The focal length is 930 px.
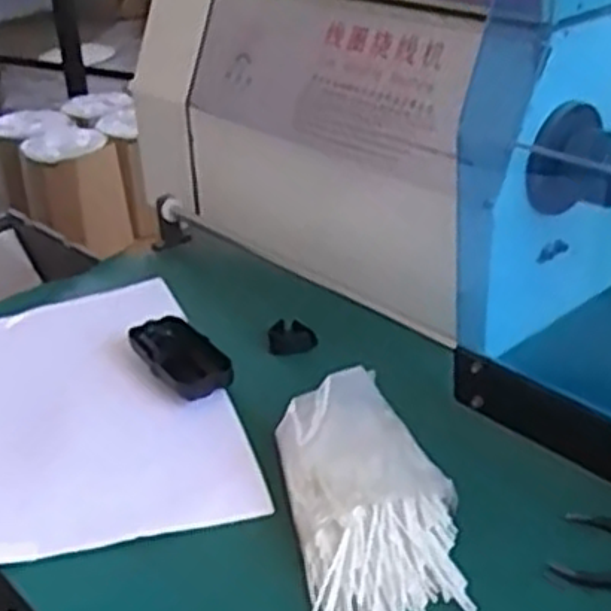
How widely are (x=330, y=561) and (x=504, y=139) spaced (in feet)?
1.127

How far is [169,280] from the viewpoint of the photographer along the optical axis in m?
0.990

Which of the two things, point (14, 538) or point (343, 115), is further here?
point (343, 115)

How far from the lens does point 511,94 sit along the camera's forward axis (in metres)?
0.701

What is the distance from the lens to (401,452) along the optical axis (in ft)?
2.109

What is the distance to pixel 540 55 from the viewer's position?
0.703m

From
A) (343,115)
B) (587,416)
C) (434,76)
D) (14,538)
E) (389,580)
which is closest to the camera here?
(389,580)

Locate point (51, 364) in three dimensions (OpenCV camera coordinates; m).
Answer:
(-0.223, 0.052, 0.810)

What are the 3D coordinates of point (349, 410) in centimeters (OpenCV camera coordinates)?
(3.2, 7.6, 67.2)

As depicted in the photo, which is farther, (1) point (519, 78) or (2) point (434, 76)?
(2) point (434, 76)

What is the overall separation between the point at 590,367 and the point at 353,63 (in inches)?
13.47

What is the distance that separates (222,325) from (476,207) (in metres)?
0.277

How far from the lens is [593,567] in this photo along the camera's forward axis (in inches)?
22.59

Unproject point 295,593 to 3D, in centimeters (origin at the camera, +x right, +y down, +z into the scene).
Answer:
(-0.6, 17.8, 57.0)

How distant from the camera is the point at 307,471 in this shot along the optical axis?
2.060 ft

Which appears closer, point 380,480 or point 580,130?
point 380,480

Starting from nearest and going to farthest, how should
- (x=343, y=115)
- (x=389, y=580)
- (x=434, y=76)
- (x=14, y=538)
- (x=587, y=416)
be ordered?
1. (x=389, y=580)
2. (x=14, y=538)
3. (x=587, y=416)
4. (x=434, y=76)
5. (x=343, y=115)

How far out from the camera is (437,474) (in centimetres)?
63.2

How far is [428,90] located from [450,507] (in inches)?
14.00

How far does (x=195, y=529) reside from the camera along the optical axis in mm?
625

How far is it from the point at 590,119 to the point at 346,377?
0.286 metres

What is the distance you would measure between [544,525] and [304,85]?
0.504 meters

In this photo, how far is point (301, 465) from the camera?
2.082ft
